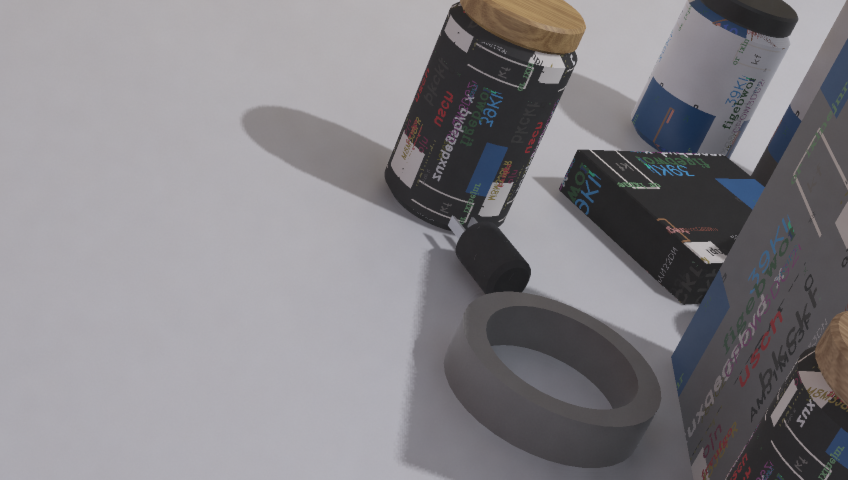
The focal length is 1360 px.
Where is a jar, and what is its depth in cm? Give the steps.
Position in the image: (483, 108)
Endpoints: (421, 81), (544, 131)
Apparent size = sqrt((544 - 421)^2 + (131 - 81)^2) = 133 px
Physical size ≈ 7.1 cm
Depth = focal length * physical size / apparent size = 1360 * 7.1 / 133 = 72.6 cm
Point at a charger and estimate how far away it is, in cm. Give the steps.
Position in the image: (490, 257)
Endpoints: (467, 270), (506, 238)
Apparent size = sqrt((506 - 467)^2 + (270 - 238)^2) = 50 px
Physical size ≈ 2.6 cm
Depth = focal length * physical size / apparent size = 1360 * 2.6 / 50 = 70.7 cm
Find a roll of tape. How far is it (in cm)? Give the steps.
Position in the image: (535, 410)
Endpoints: (455, 332), (647, 428)
Apparent size = sqrt((647 - 455)^2 + (428 - 332)^2) = 215 px
Physical size ≈ 9.6 cm
Depth = focal length * physical size / apparent size = 1360 * 9.6 / 215 = 60.7 cm
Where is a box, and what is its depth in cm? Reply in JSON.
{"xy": [666, 210], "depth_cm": 80.4}
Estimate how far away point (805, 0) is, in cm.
157.6
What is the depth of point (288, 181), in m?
0.729
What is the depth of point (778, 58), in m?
0.941
